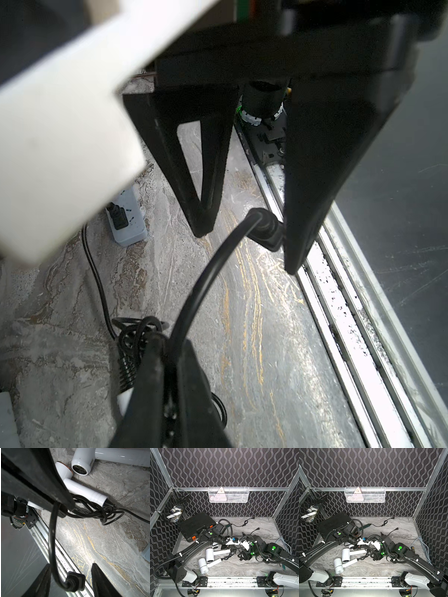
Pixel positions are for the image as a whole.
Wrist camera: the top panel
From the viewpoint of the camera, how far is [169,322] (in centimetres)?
30.6

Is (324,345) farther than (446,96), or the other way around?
(446,96)

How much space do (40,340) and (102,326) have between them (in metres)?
0.079

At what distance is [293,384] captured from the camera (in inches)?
12.01

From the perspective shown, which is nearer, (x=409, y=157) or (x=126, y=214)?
(x=126, y=214)

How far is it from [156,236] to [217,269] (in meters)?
0.279

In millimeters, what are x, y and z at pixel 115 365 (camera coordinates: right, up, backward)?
(-129, -155, -282)

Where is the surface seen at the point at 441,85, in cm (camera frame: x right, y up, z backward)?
(34.5, 21.4, -48.1)

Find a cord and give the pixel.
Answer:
[208,278]

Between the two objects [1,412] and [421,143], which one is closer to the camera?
[1,412]

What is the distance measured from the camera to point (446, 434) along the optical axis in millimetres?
308

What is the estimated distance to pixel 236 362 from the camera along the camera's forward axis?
30.3 cm

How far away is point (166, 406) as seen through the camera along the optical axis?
0.221 ft

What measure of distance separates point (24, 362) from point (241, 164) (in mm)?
382

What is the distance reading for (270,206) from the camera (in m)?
0.378

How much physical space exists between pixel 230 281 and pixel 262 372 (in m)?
0.098

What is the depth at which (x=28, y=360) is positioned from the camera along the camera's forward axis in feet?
0.885

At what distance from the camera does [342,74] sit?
68 mm
